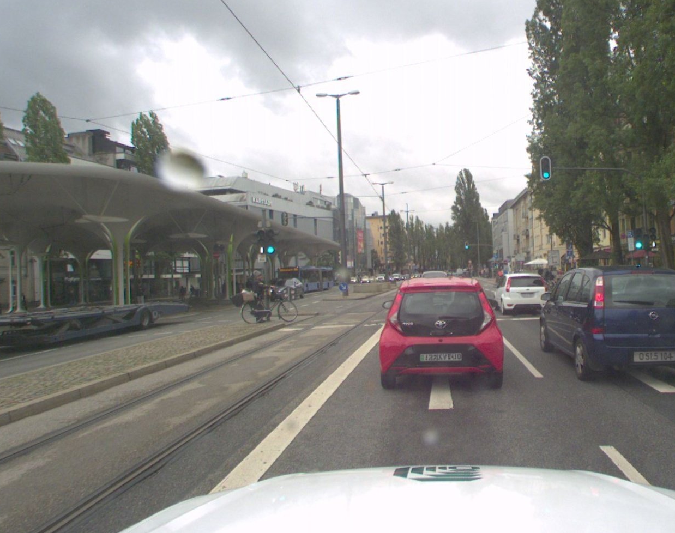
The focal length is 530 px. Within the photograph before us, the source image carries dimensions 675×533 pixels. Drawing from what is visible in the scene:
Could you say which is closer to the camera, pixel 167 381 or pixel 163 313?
pixel 167 381

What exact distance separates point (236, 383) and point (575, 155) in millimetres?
35957

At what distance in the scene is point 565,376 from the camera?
705cm

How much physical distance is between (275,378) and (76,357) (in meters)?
5.98

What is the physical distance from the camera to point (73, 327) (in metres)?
15.7

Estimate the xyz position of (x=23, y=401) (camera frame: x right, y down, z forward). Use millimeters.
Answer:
(-3573, 1571, 6991)

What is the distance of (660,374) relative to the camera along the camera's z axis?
6.53 meters

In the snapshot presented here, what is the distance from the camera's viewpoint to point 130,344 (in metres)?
14.0

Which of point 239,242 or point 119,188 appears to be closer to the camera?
point 119,188

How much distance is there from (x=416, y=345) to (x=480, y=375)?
46.2 inches

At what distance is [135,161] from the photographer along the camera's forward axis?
84728 millimetres

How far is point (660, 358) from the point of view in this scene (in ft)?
20.0

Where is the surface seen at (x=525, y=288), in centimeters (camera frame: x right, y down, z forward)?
(643, 72, 1697)

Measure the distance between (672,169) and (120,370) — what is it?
1943 centimetres

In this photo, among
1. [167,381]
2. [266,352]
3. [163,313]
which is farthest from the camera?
[163,313]

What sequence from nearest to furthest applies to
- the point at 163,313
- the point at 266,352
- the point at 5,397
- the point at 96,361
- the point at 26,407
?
the point at 26,407, the point at 5,397, the point at 96,361, the point at 266,352, the point at 163,313

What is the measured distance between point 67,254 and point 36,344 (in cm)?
6599

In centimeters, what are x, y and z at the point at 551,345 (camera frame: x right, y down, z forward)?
(394, 142, 908)

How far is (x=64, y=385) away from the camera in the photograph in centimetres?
786

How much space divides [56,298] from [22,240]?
78.9 ft

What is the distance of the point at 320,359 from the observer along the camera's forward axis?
9.45 meters

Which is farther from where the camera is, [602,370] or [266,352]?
[266,352]

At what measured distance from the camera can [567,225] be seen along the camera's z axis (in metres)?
43.4
